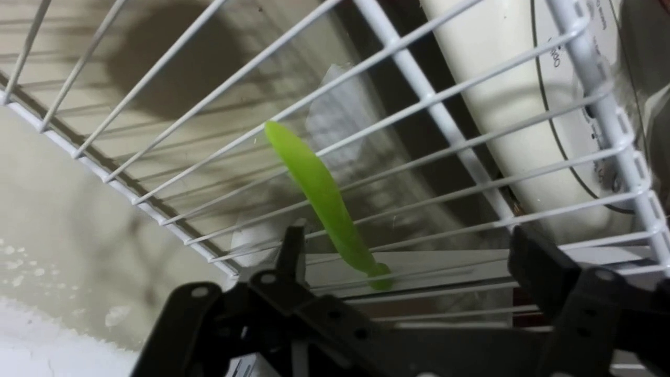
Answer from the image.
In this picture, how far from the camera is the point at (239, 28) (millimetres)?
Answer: 466mm
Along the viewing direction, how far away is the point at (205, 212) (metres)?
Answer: 0.371m
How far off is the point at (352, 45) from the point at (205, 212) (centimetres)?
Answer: 41.0cm
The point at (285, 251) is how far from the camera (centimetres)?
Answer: 13.3cm
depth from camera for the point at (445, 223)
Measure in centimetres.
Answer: 74.8cm
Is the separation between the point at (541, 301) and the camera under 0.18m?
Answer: Yes
